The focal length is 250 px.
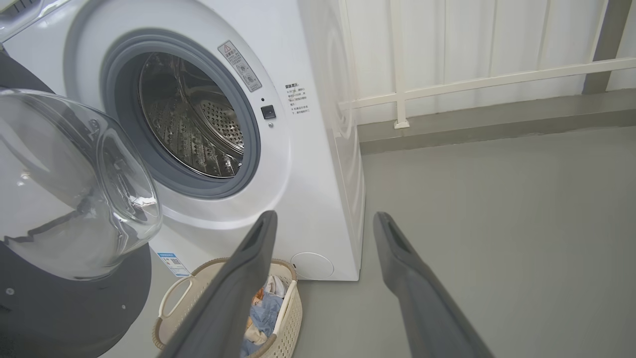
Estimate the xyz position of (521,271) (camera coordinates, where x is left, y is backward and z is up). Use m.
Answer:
(-0.488, -0.561, -0.179)

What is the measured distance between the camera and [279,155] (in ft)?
1.56

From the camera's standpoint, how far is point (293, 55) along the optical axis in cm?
35.5

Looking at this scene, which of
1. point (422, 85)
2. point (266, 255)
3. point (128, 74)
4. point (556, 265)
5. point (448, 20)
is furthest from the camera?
point (422, 85)

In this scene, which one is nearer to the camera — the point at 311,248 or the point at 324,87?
the point at 324,87

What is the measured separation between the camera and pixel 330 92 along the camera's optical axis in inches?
17.33

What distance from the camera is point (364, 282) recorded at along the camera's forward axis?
64.5 cm

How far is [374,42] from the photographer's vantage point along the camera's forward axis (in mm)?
1111

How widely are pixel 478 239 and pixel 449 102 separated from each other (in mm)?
886

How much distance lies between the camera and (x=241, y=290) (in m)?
0.07

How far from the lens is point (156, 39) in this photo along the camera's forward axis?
39.8 centimetres

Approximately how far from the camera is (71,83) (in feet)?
1.56

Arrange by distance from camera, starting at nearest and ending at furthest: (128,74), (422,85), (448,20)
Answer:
(128,74)
(448,20)
(422,85)

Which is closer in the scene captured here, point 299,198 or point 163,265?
point 299,198

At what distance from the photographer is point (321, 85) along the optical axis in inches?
15.22

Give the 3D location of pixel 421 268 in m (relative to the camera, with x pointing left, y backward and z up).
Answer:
(-0.032, -0.074, -0.022)

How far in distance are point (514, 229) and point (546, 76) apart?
835 mm

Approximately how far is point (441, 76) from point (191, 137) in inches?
44.11

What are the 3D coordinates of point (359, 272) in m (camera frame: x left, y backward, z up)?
(-0.122, -0.670, -0.210)

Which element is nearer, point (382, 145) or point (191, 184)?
point (191, 184)

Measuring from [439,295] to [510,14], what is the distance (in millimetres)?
1380

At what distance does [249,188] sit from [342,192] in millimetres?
206

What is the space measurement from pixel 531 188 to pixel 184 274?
1.15 metres
